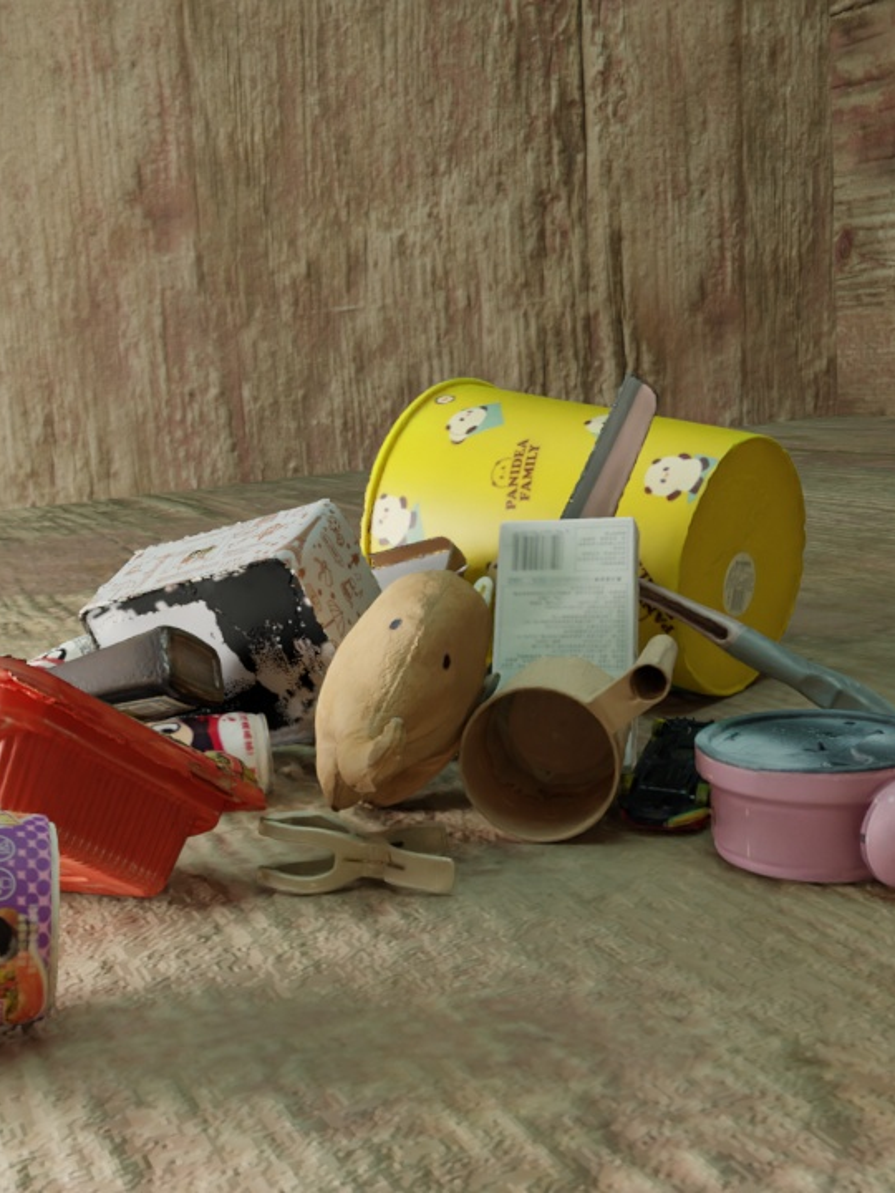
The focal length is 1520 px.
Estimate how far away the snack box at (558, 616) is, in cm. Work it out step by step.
Endpoints: (613, 516), (613, 679)
Physical size ≈ 9.9 cm
Size in the image = 679 − 516 = 163 px
Distance = focal length × physical size ÷ size in the image = 1520 × 9.9 ÷ 163 = 92.3 cm
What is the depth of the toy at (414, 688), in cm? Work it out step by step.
Endpoints: (451, 570), (342, 809)
Physical size ≈ 13.8 cm
Size in the image = √((451 − 342)² + (809 − 570)²) = 263 px
Distance = focal length × physical size ÷ size in the image = 1520 × 13.8 ÷ 263 = 79.8 cm
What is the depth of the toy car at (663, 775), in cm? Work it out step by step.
Endpoints: (668, 717), (668, 833)
Physical size ≈ 6.3 cm
Size in the image = 833 − 717 = 116 px
Distance = focal length × physical size ÷ size in the image = 1520 × 6.3 ÷ 116 = 82.6 cm
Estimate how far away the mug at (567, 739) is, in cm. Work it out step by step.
Endpoints: (657, 635), (552, 841)
Physical size ≈ 12.6 cm
Size in the image = √((657 − 552)² + (841 − 635)²) = 231 px
Distance = focal length × physical size ÷ size in the image = 1520 × 12.6 ÷ 231 = 82.9 cm
